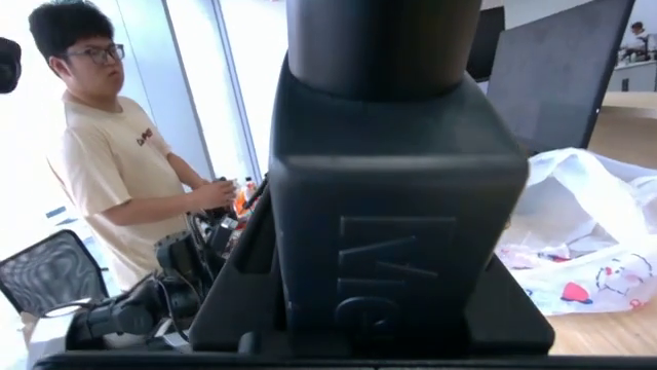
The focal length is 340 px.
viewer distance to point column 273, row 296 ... 2.9 inches
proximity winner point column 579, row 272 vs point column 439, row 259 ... Point column 439, row 259
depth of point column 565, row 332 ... 15.1 inches
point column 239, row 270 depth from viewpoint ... 3.2 inches
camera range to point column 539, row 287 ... 16.5 inches
